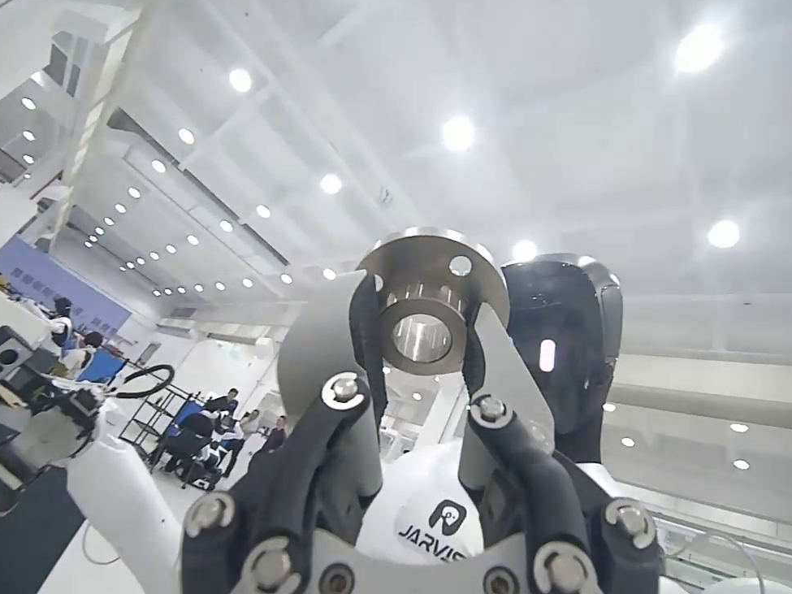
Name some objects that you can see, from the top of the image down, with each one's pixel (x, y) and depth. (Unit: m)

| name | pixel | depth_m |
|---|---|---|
| ceiling light | [698, 49] | 2.527 |
| ceiling light | [240, 79] | 4.333 |
| ceiling light | [458, 133] | 3.793 |
| ceiling light | [724, 233] | 3.409 |

